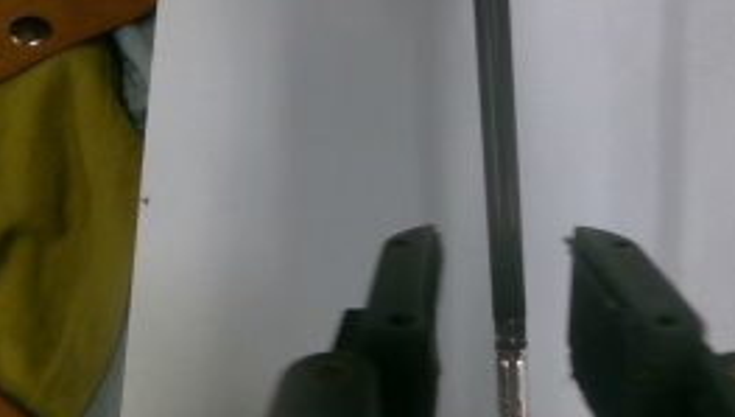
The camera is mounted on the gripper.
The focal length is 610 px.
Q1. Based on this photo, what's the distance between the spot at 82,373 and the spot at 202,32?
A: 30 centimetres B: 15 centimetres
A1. B: 15 centimetres

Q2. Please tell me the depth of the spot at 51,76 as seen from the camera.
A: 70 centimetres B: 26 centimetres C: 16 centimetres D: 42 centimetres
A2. B: 26 centimetres

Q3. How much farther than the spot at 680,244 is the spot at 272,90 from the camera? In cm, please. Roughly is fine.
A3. 3 centimetres

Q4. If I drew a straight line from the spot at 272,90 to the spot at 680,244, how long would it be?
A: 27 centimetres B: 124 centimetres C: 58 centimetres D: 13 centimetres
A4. D: 13 centimetres

